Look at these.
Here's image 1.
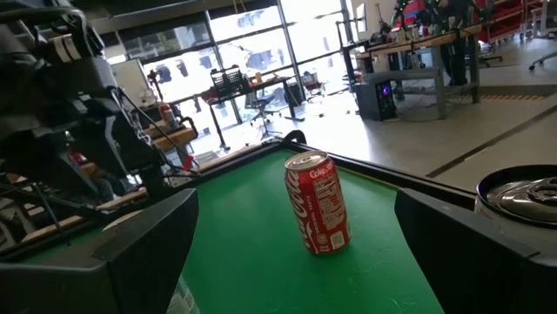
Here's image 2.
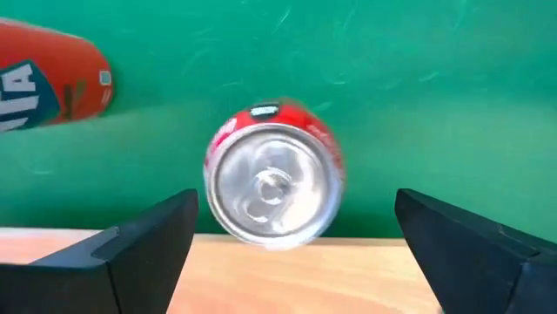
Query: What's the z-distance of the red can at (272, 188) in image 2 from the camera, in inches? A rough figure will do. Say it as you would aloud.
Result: five inches
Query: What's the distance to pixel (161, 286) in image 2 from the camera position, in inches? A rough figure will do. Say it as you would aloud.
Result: three inches
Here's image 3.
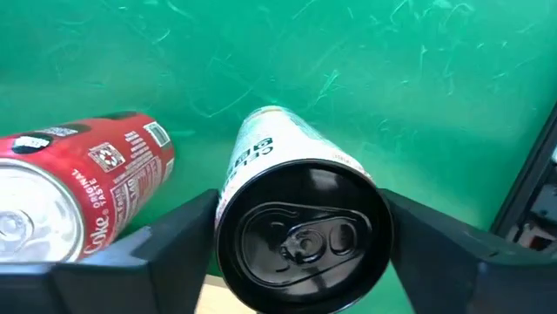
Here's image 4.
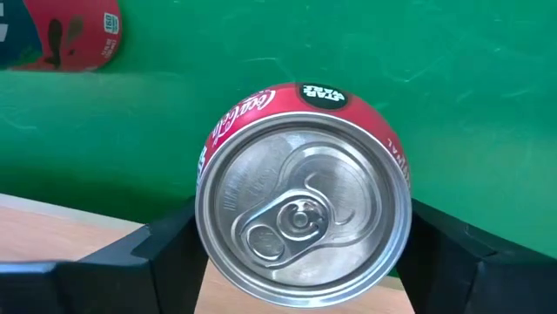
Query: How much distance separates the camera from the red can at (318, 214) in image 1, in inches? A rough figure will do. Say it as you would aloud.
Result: thirteen inches
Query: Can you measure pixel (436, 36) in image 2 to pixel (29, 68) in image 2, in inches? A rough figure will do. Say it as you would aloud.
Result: ten inches
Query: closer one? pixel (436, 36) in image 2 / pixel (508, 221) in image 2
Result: pixel (436, 36) in image 2
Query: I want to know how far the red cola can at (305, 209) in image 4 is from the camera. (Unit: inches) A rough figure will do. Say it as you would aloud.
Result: three inches
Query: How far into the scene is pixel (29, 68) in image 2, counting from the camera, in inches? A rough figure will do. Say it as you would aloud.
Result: six inches
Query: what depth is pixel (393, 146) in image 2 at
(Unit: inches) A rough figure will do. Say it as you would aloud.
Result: nine inches
